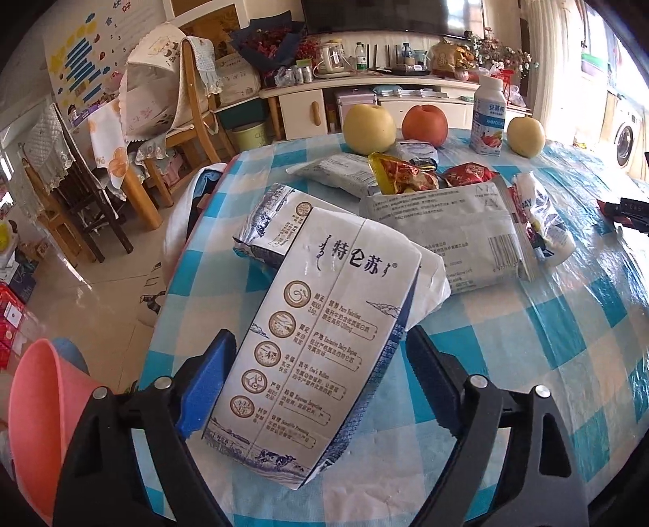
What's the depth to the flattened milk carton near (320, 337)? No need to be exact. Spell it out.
ten centimetres
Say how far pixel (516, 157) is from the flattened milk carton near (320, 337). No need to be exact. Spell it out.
forty-six centimetres
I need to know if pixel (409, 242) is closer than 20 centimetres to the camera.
yes
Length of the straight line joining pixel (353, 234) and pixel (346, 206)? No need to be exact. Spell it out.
sixteen centimetres
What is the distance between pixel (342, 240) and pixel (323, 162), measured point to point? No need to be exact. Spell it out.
twenty-one centimetres
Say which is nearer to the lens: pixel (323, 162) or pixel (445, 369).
pixel (445, 369)
